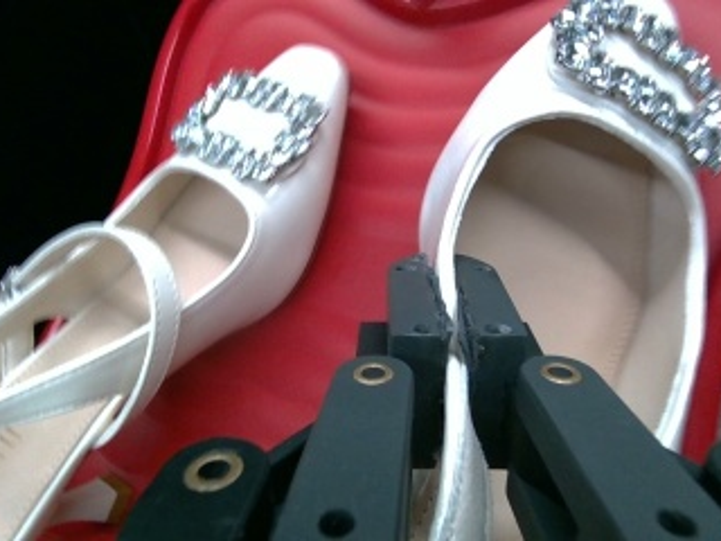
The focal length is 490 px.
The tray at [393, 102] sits 21 cm from the camera.
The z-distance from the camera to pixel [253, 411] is 20 cm.
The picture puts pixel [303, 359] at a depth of 20 cm.
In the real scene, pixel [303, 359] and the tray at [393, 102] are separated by 11 cm, point to point.
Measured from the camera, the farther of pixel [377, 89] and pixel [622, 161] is pixel [377, 89].
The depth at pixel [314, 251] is 21 cm.
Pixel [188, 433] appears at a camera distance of 21 cm.
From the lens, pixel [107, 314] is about 20 cm away.
